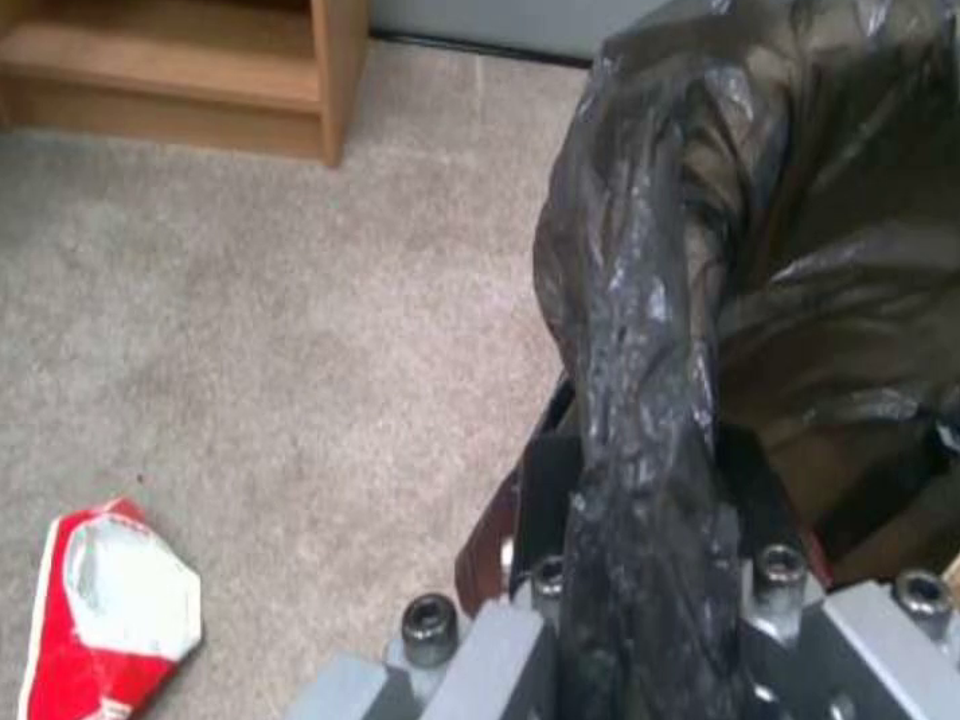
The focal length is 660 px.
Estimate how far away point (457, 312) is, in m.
0.80
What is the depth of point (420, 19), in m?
1.17
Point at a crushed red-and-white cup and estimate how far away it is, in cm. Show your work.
Position in the image: (100, 642)
Edges: (29, 644), (176, 667)
Apparent size = √((176 - 29)² + (667 - 644)²) = 149 px
Real size ≈ 11.1 cm
Distance from the camera = focal length · real size / apparent size = 660 · 11.1 / 149 = 49.2 cm
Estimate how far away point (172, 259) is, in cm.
76.6
